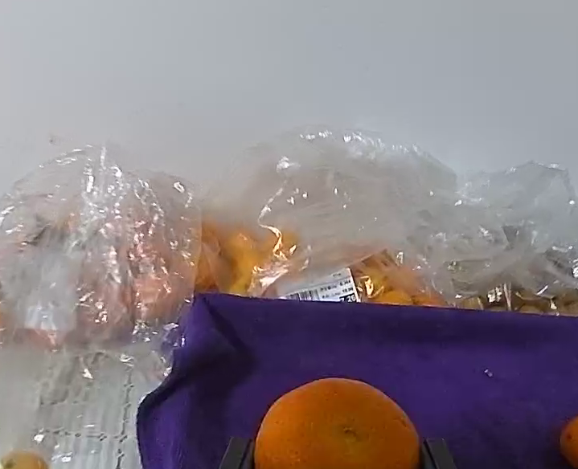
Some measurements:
Along the viewing direction, how far away is pixel (89,183)?

around 330 millimetres

Let me know the depth of pixel (84,242).

around 324 millimetres

distance camera pixel (477,420)

around 304 millimetres

Kindly provide the distance between pixel (84,242) and pixel (477,420).

around 298 millimetres

whats closer to the camera pixel (461,176) or pixel (59,410)

pixel (59,410)

Can you tell how far pixel (340,193) is from the camera?

around 368 millimetres

Guess how far pixel (452,136) is from the lens.

around 413 millimetres

